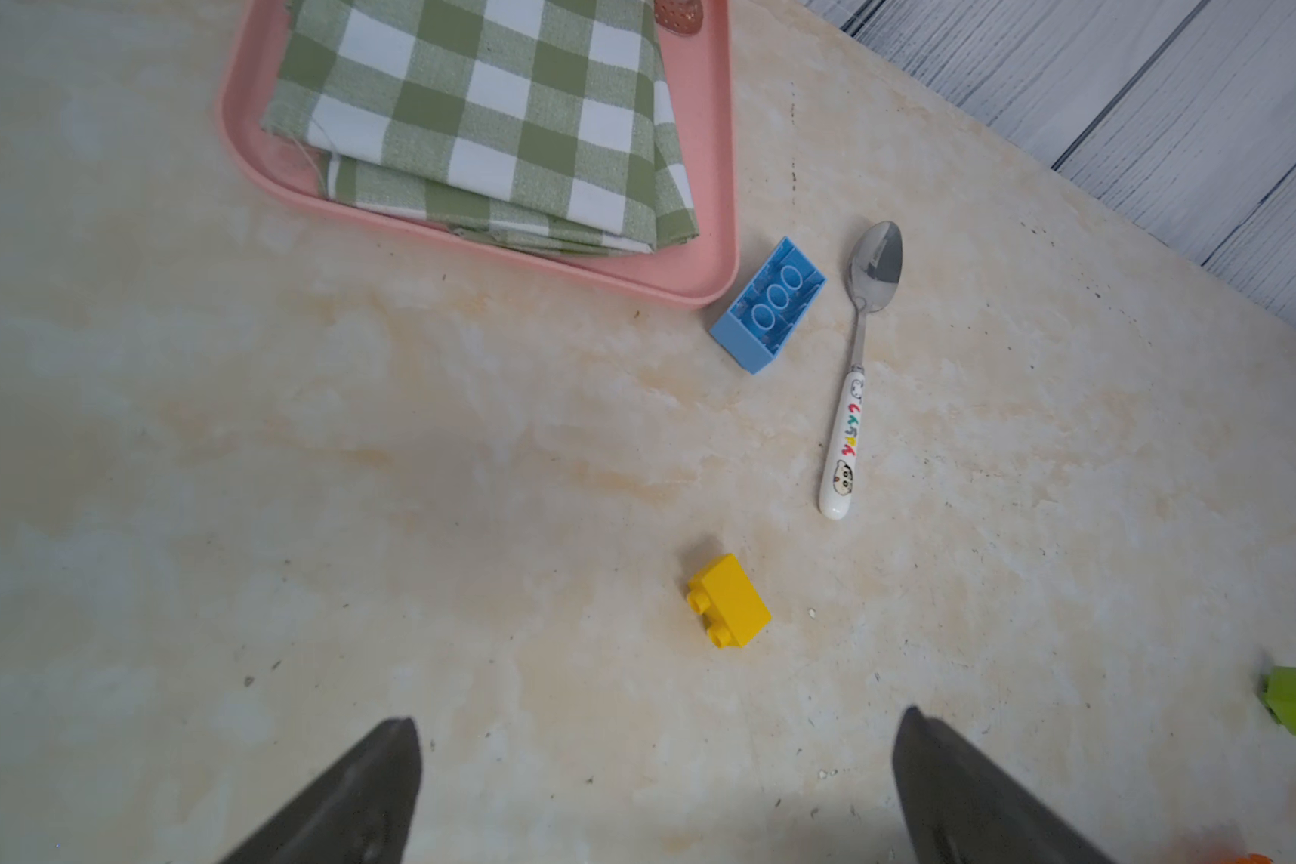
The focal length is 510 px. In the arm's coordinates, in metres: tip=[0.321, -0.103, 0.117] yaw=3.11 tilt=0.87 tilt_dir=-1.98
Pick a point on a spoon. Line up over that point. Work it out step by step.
Spoon: pixel (873, 273)
Going straight down, the gripper lands at: (530, 682)
Gap right in the picture ≈ 0.187 m
Gap up in the picture ≈ 0.208 m
Picture right, in the arm's axes = (cos(yaw), sin(yaw)) = (cos(3.11), sin(3.11)) = (-1.000, 0.032)
Picture up, in the arm's axes = (-sin(yaw), cos(yaw)) = (-0.032, -1.000)
Move = gap right × picture right + gap up × picture up = 0.187 × (-1.000, 0.032) + 0.208 × (-0.032, -1.000) = (-0.194, -0.202) m
Goal = tip + move = (0.321, -0.103) + (-0.194, -0.202) = (0.127, -0.305) m
Distance to move = √((-0.194)² + (-0.202)²) = 0.280 m
Lined up before the move (within 0.02 m)? 0.280 ≥ 0.02, so no
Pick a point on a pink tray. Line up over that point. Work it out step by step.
Pink tray: pixel (682, 276)
Going straight down, the gripper lands at: (530, 682)
Gap right in the picture ≈ 0.063 m
Gap up in the picture ≈ 0.178 m
Picture right, in the arm's axes = (cos(yaw), sin(yaw)) = (cos(3.11), sin(3.11)) = (-1.000, 0.032)
Picture up, in the arm's axes = (-sin(yaw), cos(yaw)) = (-0.032, -1.000)
Move = gap right × picture right + gap up × picture up = 0.063 × (-1.000, 0.032) + 0.178 × (-0.032, -1.000) = (-0.069, -0.176) m
Goal = tip + move = (0.321, -0.103) + (-0.069, -0.176) = (0.252, -0.279) m
Distance to move = √((-0.069)² + (-0.176)²) = 0.189 m
Lined up before the move (within 0.02 m)? 0.189 ≥ 0.02, so no
